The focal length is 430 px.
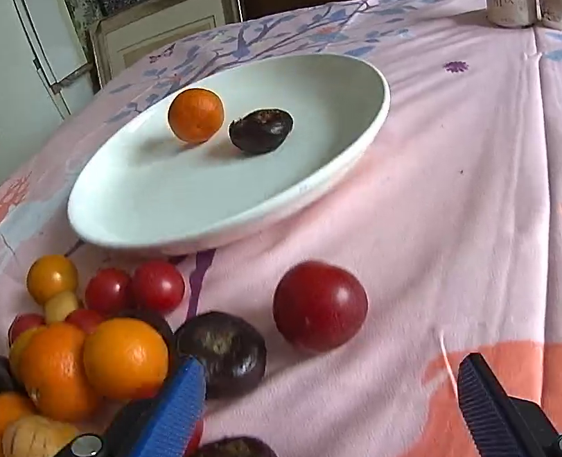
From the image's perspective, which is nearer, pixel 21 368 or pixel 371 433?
pixel 371 433

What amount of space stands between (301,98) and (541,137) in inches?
7.96

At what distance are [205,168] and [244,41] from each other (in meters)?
0.40

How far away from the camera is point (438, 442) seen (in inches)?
5.12

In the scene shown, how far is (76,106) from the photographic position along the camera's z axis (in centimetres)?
150.7

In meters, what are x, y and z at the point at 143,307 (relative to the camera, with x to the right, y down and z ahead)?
(-0.074, 0.041, 0.218)

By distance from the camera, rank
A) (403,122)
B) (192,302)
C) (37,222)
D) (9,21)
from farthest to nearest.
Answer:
(9,21)
(37,222)
(403,122)
(192,302)

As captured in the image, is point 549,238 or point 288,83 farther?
point 288,83

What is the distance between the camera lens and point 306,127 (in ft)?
1.07

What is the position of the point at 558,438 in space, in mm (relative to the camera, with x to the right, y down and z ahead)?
(54, 42, 64)

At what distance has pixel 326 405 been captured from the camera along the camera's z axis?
0.519 feet

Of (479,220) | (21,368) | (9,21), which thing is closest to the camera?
(21,368)

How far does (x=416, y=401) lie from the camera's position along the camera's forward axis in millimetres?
146

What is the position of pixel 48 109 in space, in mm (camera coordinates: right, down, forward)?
(-879, -449, 1390)

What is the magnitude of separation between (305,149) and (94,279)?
168mm

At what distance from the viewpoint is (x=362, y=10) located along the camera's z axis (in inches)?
22.87

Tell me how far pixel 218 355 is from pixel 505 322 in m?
0.12

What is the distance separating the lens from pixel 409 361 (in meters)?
0.16

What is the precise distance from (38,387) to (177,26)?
1414 mm

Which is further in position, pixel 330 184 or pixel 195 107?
pixel 195 107

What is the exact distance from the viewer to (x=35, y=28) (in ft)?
4.17

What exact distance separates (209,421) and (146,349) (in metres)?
0.04

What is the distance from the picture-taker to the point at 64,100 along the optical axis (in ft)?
4.77
